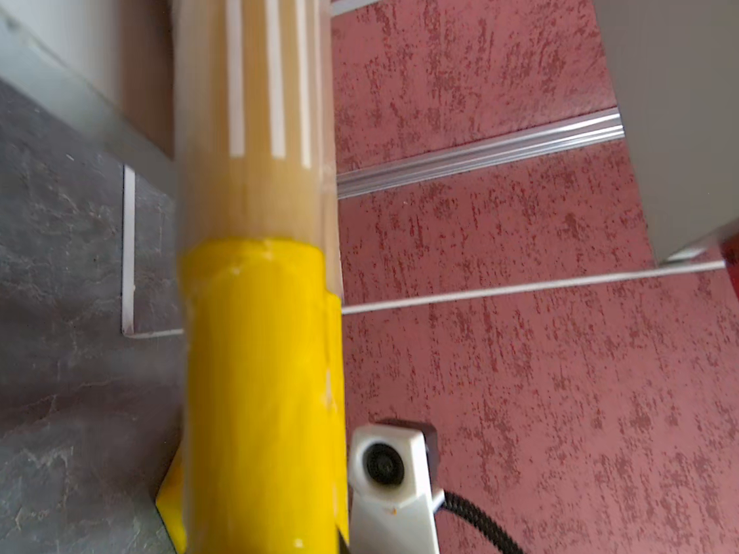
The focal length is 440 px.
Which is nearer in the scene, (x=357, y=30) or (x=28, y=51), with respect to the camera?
(x=28, y=51)

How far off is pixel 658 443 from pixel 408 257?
1.376ft

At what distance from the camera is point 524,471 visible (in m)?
0.715

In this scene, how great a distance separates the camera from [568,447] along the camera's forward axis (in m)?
0.716

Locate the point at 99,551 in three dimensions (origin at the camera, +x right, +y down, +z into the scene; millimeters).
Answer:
(-167, 161, 240)

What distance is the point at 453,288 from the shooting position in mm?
798

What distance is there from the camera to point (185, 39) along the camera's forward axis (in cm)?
6.2

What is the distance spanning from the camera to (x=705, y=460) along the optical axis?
27.40 inches

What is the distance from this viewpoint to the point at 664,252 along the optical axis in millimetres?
255

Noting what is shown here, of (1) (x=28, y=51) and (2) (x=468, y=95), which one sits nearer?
(1) (x=28, y=51)

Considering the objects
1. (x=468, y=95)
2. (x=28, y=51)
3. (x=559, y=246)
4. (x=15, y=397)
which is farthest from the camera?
(x=559, y=246)

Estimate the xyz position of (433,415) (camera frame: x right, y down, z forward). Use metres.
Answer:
(0.094, 0.210, 0.749)

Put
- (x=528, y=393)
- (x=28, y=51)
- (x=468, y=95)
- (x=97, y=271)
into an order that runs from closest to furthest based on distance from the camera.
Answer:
(x=28, y=51)
(x=97, y=271)
(x=468, y=95)
(x=528, y=393)

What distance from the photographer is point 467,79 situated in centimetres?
66.0

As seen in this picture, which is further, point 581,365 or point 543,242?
point 543,242

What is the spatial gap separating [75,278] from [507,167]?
0.737 meters

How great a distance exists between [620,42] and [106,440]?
0.371 m

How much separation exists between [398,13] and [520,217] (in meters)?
0.401

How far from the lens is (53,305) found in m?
0.229

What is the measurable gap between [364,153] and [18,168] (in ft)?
2.033

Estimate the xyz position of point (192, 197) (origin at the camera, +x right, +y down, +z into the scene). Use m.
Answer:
(-0.025, -0.010, 0.058)

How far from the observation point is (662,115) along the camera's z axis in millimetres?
246

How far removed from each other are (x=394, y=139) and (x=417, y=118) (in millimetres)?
55
